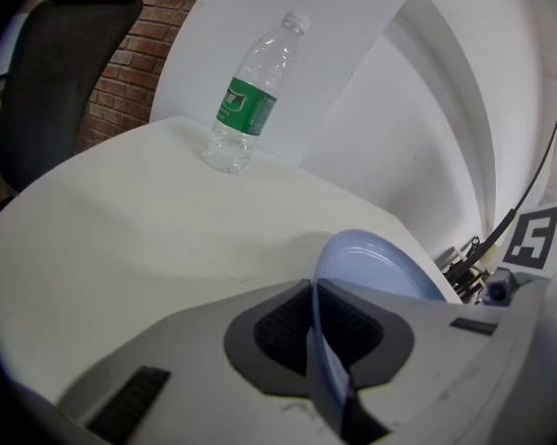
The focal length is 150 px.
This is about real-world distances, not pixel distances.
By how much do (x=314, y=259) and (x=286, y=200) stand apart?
0.348ft

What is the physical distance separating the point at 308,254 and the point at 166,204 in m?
0.15

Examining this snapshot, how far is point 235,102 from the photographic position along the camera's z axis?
14.4 cm

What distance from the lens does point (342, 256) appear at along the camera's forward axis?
0.16 meters

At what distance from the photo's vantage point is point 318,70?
0.23m

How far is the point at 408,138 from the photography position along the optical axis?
0.47 m

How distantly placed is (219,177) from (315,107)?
27.2 cm

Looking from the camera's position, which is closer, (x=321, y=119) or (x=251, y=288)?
(x=251, y=288)

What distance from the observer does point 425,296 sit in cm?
15.1

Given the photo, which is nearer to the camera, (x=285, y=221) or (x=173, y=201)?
(x=173, y=201)

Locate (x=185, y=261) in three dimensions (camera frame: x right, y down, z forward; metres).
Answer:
(-0.069, 0.030, 0.107)

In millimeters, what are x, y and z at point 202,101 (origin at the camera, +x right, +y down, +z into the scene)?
(-181, -265, 271)

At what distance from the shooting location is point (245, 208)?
181mm

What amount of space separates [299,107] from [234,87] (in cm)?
20.7

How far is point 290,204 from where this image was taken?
0.23 m

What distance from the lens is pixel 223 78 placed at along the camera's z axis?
24.2 centimetres

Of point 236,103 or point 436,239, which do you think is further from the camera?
point 436,239
